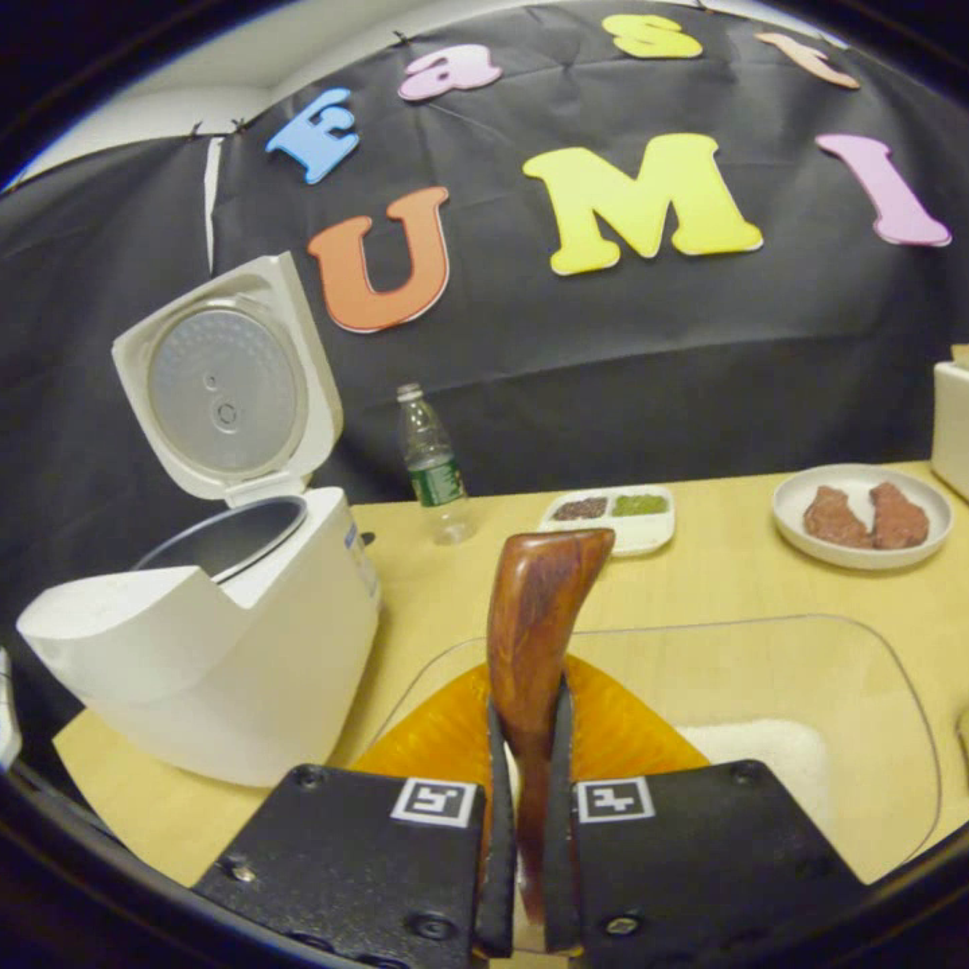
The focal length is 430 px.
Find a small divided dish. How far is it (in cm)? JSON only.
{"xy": [643, 529], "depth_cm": 46.1}
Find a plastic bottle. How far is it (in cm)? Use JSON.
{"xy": [428, 455], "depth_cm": 50.7}
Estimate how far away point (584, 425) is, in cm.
73.7
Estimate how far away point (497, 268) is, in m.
0.66
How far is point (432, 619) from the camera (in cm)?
39.5
